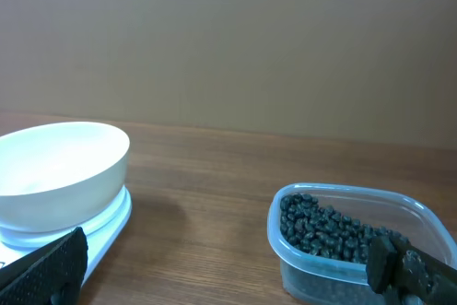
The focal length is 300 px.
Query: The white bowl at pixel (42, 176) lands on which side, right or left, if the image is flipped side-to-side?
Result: right
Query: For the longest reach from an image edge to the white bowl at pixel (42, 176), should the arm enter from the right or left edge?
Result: right
